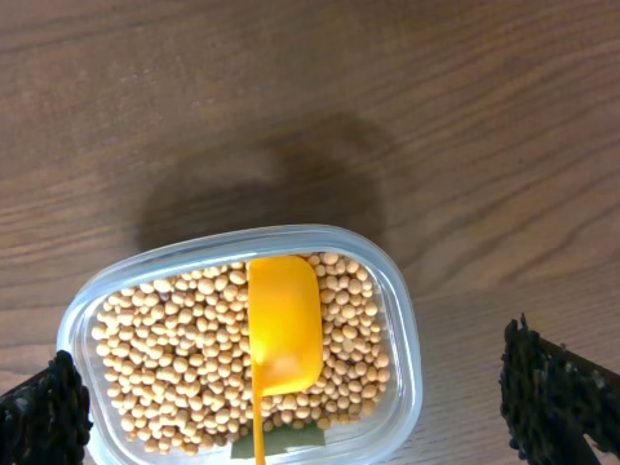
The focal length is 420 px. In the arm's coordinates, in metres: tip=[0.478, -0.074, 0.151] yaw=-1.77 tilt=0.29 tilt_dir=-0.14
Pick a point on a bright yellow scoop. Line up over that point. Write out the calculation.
Bright yellow scoop: pixel (283, 309)
Going straight down, the gripper lands at: (282, 277)
Offset right in the image ≈ 0.001 m
Offset up in the image ≈ -0.013 m
Image right, in the arm's axes = (cos(yaw), sin(yaw)) = (cos(-1.77), sin(-1.77)) = (-0.198, -0.980)
Image up, in the arm's axes = (-sin(yaw), cos(yaw)) = (0.980, -0.198)
Move = offset right × image right + offset up × image up = 0.001 × (-0.198, -0.980) + (-0.013) × (0.980, -0.198) = (-0.013, 0.002) m
Target = tip + move = (0.478, -0.074) + (-0.013, 0.002) = (0.465, -0.072) m
Distance to move = √((-0.013)² + 0.002²) = 0.013 m
Lined up to begin with (within 0.02 m)? 0.013 < 0.02, so yes
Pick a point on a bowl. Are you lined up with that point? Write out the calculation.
Bowl: pixel (361, 443)
Going straight down, the gripper lands at: (282, 277)
Offset right in the image ≈ 0.039 m
Offset up in the image ≈ -0.081 m
Image right, in the arm's axes = (cos(yaw), sin(yaw)) = (cos(-1.77), sin(-1.77)) = (-0.198, -0.980)
Image up, in the arm's axes = (-sin(yaw), cos(yaw)) = (0.980, -0.198)
Move = offset right × image right + offset up × image up = 0.039 × (-0.198, -0.980) + (-0.081) × (0.980, -0.198) = (-0.087, -0.022) m
Target = tip + move = (0.478, -0.074) + (-0.087, -0.022) = (0.391, -0.096) m
Distance to move = √((-0.087)² + (-0.022)²) = 0.090 m
Lined up (within 0.02 m)? 0.090 ≥ 0.02, so no
